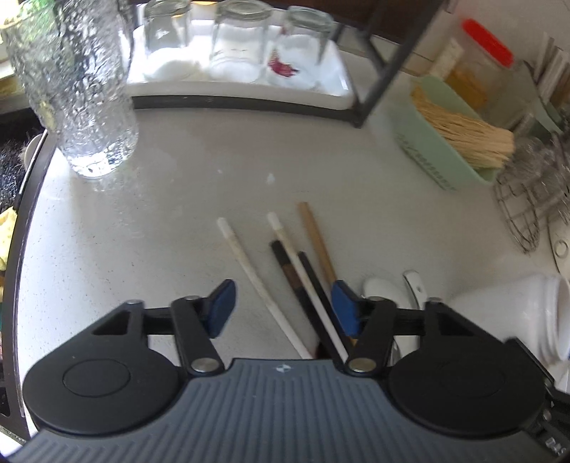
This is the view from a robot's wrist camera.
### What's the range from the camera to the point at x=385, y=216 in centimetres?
about 23.9 centimetres

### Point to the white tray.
x=335, y=71

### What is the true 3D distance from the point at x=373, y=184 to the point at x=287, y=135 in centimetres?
about 9.6 centimetres

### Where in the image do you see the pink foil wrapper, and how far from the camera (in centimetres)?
no pink foil wrapper visible

